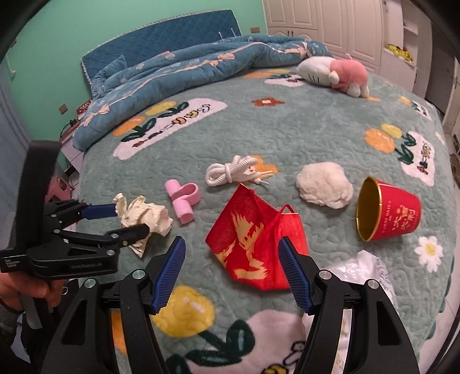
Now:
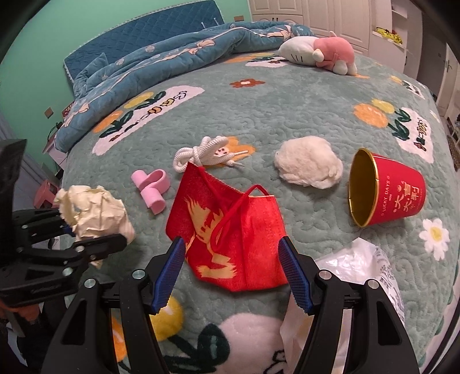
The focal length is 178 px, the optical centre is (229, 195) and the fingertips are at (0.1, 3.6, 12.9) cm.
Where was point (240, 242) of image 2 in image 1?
[272, 250]
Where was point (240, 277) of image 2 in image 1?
[270, 278]
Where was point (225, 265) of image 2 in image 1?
[259, 268]
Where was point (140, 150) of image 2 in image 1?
[168, 159]
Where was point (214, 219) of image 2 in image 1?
[255, 230]
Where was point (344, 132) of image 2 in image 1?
[355, 157]
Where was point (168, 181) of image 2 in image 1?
[199, 193]
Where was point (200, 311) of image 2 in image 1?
[230, 308]
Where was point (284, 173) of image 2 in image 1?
[304, 193]
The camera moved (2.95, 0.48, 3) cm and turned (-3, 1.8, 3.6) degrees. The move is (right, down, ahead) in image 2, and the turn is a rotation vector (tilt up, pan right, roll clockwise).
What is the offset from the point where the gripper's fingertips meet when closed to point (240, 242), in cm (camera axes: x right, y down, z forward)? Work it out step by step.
Match in image 1: (272, 250)
Lens distortion: too large to triangulate
Depth by eye: about 12.8 cm
Right of the camera = (x - centre x) * depth / focal length = (240 - 229) * 12.8 / 178 = 0.8 cm
Down from the camera = (y - centre y) * depth / focal length = (242 - 195) * 12.8 / 178 = 3.4 cm
Offset = (right, down, depth) - fingertips = (0.8, 3.4, 12.8) - (0.1, 3.6, 12.9) = (0.7, -0.2, -0.1) cm
Would the fingertips close on that exact spot? yes
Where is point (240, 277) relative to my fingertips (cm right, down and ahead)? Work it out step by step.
Match in image 1: (270, 278)
Lens distortion: too large to triangulate
Depth by eye: about 12.4 cm
Right of the camera: about 0.8 cm
Down from the camera: about 6.2 cm
Offset = (right, down, depth) - fingertips = (0.8, 6.2, 12.4) - (0.1, 3.6, 12.9) = (0.7, 2.6, -0.5) cm
Would the fingertips close on that exact spot? no
